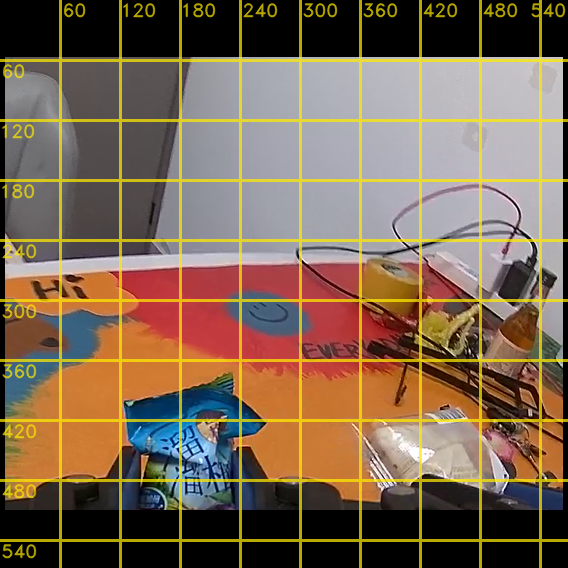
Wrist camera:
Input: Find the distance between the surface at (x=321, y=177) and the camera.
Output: Maybe 1.34 m.
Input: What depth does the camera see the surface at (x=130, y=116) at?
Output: Its depth is about 1.90 m.
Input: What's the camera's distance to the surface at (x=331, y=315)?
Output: 0.59 m.
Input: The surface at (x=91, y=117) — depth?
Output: 1.80 m.
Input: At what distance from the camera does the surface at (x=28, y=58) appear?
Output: Depth: 1.53 m.
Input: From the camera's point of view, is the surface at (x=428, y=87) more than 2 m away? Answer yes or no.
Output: no
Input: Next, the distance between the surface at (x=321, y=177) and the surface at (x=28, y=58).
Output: Close to 1.18 m.
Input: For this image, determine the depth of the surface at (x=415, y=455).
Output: Roughly 0.19 m.
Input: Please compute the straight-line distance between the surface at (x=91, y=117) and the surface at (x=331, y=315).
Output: My estimate is 1.62 m.
